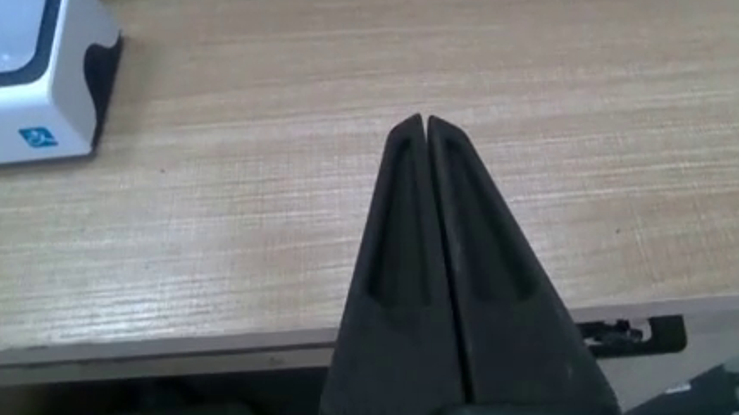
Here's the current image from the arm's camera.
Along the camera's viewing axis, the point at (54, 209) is 0.306 meters out.
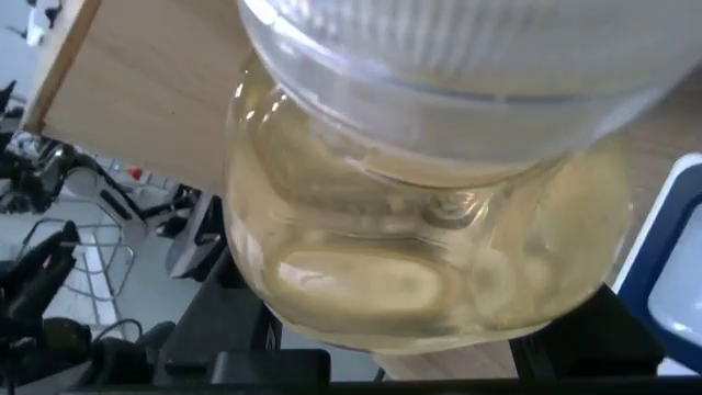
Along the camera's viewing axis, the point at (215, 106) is 0.584 meters out.
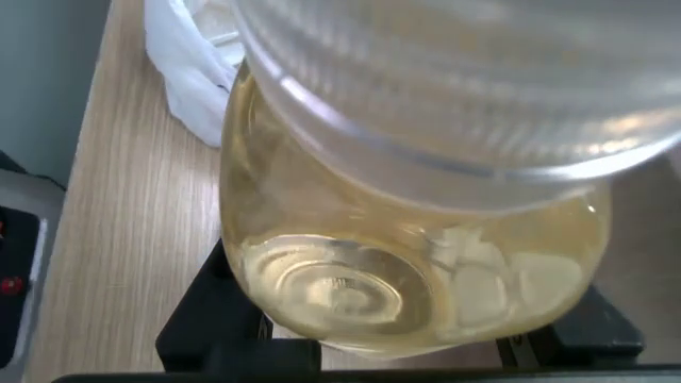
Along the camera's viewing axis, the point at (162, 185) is 0.254 meters out.
